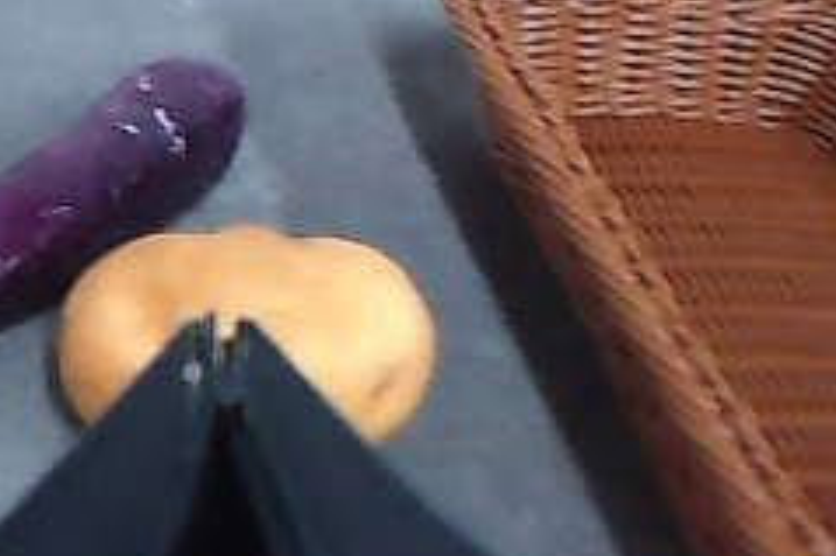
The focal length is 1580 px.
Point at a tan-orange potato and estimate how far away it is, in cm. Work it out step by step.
Position in the image: (337, 302)
Endpoints: (63, 314), (436, 341)
Size in pixels = sqrt((436 - 63)**2 + (341 - 314)**2) = 374 px
True size ~ 9.3 cm
Depth = focal length * true size / size in pixels = 1580 * 9.3 / 374 = 39.3 cm
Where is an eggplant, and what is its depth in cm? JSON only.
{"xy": [148, 152], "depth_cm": 45.5}
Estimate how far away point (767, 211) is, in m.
0.550
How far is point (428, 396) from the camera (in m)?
0.450
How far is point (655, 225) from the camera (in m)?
0.529
